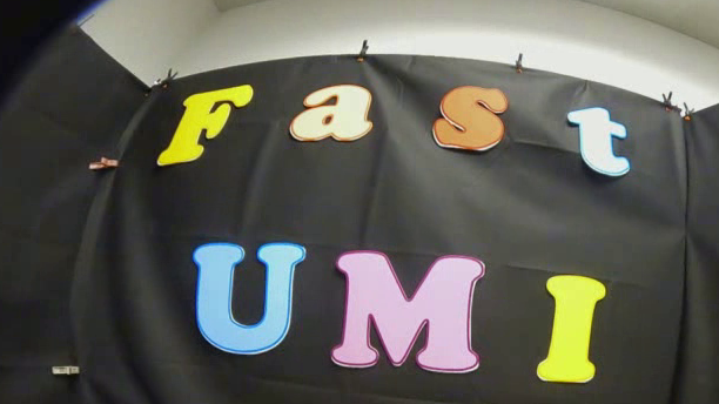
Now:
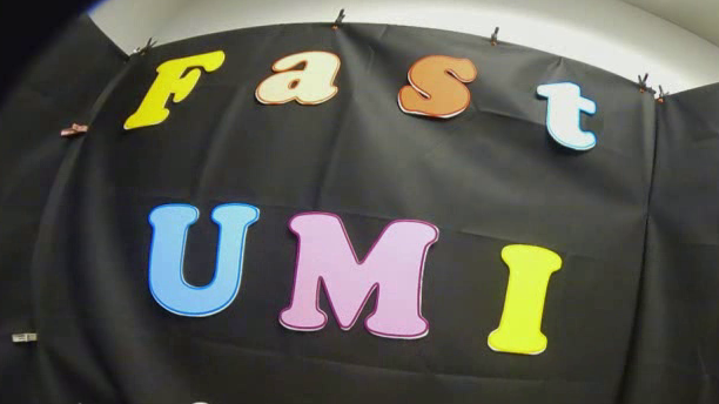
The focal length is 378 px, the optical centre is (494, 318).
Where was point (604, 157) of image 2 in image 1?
[638, 181]
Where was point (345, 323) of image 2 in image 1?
[397, 359]
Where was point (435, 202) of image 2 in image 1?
[478, 236]
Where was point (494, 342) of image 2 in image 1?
[543, 372]
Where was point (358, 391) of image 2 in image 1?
out of view
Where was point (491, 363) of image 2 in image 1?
[542, 393]
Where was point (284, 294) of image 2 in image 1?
[335, 332]
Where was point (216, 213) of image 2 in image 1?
[262, 252]
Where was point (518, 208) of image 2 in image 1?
[560, 238]
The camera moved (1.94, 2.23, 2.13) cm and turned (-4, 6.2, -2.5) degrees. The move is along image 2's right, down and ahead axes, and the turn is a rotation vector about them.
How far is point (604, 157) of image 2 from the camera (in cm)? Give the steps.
Same point in image 1: (638, 181)
Lens distortion: too large to triangulate
Depth ≈ 103.6 cm
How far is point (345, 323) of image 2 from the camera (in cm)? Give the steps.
Same point in image 1: (397, 359)
Lens distortion: too large to triangulate
Depth ≈ 87.1 cm
